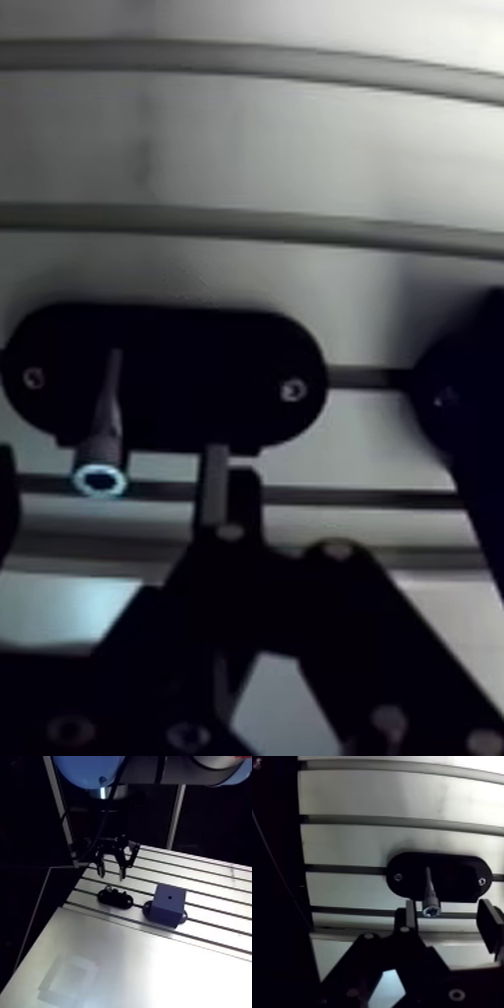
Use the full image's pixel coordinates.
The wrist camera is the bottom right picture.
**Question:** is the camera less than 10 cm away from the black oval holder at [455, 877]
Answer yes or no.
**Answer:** No

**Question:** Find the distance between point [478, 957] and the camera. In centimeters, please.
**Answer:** Roughly 28.8 cm

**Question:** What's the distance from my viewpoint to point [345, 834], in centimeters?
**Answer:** Roughly 23.1 cm

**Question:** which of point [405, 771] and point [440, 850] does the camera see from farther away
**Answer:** Point [440, 850]

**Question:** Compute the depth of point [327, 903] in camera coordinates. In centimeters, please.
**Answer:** Roughly 27.0 cm

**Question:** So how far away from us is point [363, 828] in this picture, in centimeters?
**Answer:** Roughly 22.8 cm

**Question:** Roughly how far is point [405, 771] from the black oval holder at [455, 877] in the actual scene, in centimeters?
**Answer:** Roughly 10.5 cm

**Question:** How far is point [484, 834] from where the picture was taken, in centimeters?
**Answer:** Roughly 22.4 cm

